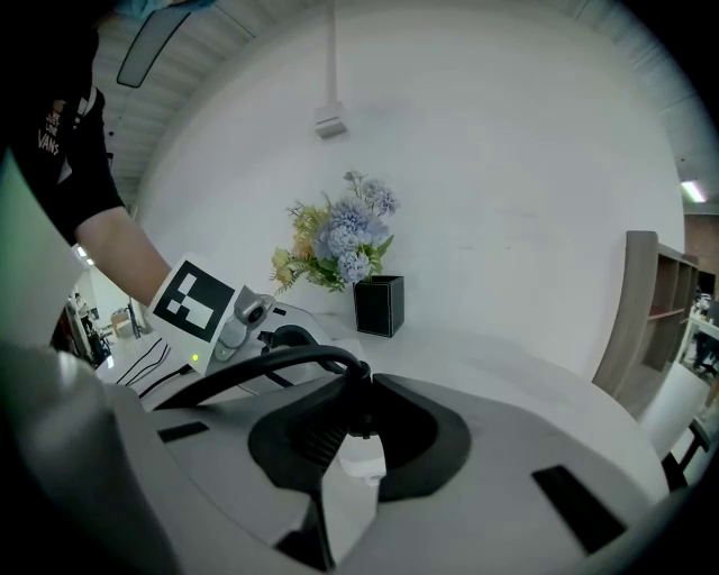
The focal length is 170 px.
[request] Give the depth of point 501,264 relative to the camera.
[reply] 35.9 cm
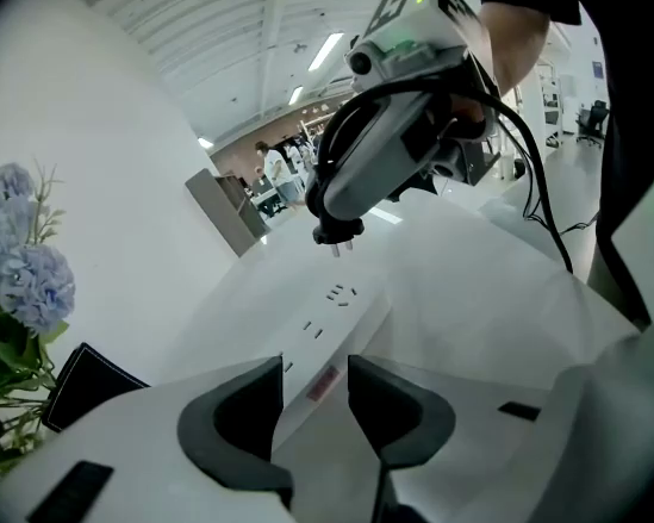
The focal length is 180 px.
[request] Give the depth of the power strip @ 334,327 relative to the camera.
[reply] 13.0 cm
